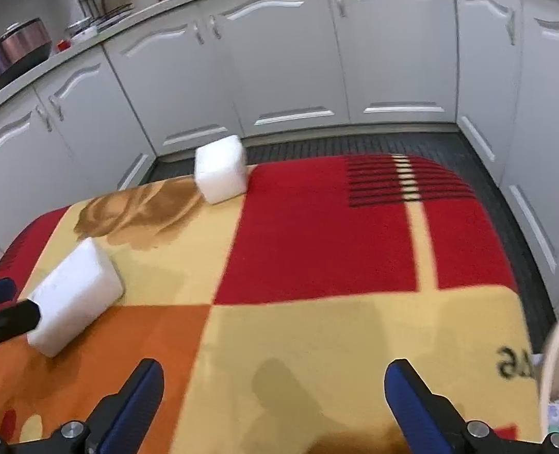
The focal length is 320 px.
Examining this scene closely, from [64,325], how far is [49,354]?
1.22 inches

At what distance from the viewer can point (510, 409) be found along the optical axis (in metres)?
0.107

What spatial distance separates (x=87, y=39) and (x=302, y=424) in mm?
1415

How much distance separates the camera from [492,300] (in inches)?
5.97

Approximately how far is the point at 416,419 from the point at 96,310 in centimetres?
21.7

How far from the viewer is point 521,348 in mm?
128

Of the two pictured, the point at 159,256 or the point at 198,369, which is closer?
the point at 198,369

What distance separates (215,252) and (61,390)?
0.518 ft

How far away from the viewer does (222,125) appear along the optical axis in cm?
134.0

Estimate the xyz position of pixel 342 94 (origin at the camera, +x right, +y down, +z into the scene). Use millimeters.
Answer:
(248, -539, 1183)

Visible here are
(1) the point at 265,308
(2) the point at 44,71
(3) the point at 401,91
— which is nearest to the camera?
(1) the point at 265,308

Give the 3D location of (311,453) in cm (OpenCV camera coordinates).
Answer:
(1.6, 10.2, 11.8)

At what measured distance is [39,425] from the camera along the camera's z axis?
147 mm

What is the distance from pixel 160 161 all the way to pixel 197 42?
63.2 cm

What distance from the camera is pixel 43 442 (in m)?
0.051

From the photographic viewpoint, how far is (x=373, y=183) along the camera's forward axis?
0.245 metres

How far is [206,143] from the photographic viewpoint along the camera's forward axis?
4.604 ft

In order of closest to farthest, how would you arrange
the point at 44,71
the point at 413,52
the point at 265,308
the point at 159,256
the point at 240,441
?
1. the point at 240,441
2. the point at 265,308
3. the point at 159,256
4. the point at 44,71
5. the point at 413,52

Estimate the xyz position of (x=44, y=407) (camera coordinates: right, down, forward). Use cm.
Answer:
(-17.5, 12.4, 15.8)

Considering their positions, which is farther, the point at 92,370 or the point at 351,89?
the point at 351,89

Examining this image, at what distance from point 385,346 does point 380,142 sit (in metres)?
1.206

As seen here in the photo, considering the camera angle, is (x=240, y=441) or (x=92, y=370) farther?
(x=92, y=370)

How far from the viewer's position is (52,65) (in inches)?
30.84
